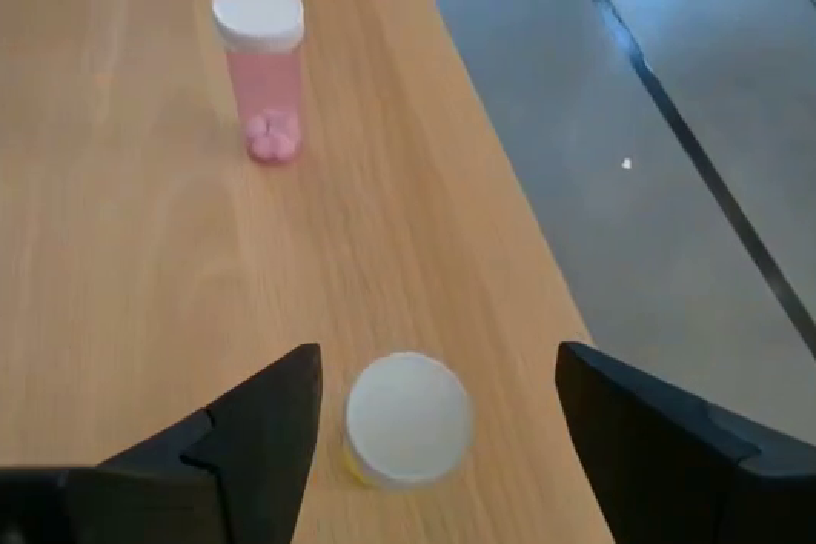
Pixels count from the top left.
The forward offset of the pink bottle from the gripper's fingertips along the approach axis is 6.4 centimeters.
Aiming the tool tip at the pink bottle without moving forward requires 5.2 centimeters to the left and 7.4 centimeters up.
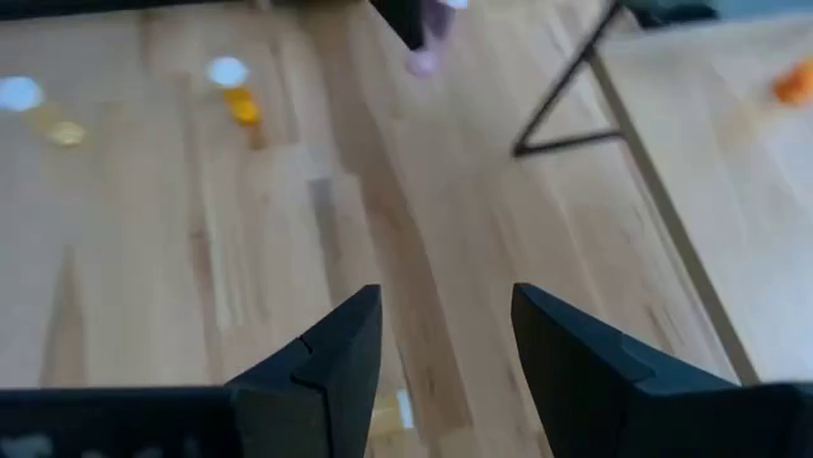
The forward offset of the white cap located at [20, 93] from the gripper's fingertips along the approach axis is 21.8 centimeters.
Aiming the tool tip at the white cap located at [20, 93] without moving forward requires 30.0 centimeters to the left and 4.3 centimeters up.
